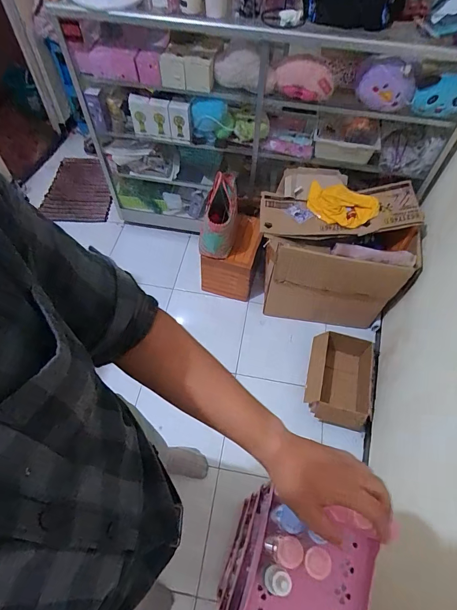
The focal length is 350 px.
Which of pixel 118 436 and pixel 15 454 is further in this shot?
pixel 118 436

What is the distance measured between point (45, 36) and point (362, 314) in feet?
6.727

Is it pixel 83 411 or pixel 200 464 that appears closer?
pixel 83 411

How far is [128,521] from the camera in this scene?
1.159 feet

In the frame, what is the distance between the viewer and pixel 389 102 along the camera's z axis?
1221 millimetres

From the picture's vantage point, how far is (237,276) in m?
1.627

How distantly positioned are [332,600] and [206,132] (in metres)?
1.455

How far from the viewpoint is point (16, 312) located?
0.804ft

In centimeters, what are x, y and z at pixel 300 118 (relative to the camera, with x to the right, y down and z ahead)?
(29.8, -76.8, 143.3)

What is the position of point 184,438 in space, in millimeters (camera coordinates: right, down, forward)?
(-173, 525, 1371)

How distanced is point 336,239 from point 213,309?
0.723 m

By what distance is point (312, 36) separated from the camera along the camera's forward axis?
1.050 meters

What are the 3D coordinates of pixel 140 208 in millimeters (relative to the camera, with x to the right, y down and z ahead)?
(-448, -492, 1775)

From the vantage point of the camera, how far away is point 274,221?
1.436m

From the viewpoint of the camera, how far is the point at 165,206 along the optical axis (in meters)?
1.773

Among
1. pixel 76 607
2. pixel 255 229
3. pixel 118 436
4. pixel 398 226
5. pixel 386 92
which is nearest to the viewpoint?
pixel 76 607

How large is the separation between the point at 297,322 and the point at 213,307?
43.6 centimetres

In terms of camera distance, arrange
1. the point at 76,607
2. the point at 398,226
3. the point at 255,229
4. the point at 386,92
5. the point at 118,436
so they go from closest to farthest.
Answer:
the point at 76,607 → the point at 118,436 → the point at 386,92 → the point at 398,226 → the point at 255,229

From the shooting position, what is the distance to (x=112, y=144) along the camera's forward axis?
154.1cm

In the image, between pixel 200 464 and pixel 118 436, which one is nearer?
pixel 118 436

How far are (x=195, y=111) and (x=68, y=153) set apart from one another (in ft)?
4.029

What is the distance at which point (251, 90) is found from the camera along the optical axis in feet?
4.003

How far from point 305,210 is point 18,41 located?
1.814m
